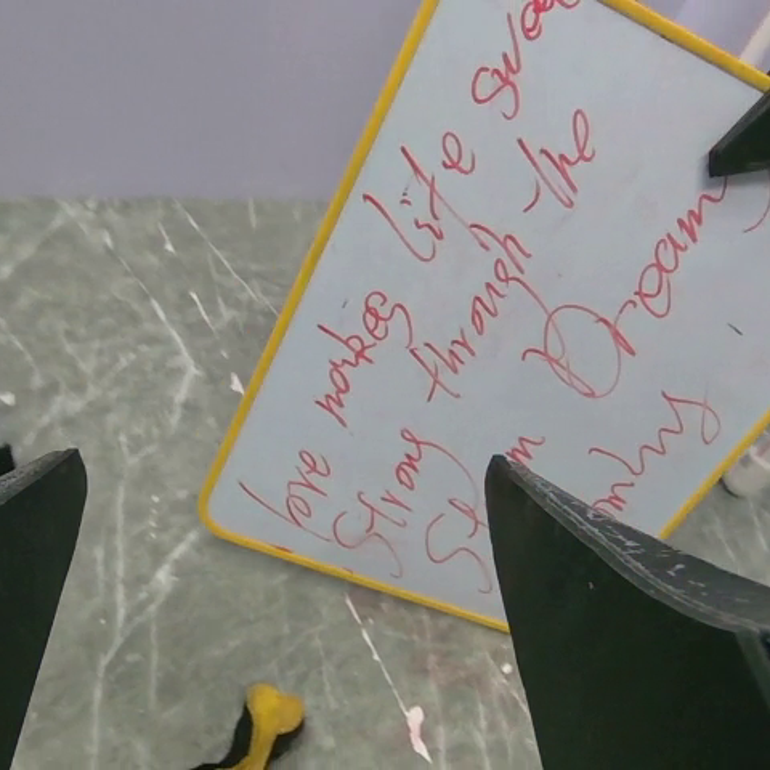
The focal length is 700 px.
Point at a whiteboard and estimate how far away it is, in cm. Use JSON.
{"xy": [571, 308], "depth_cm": 36.1}
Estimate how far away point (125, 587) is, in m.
0.429
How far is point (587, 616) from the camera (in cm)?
9.3
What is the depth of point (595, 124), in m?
0.315
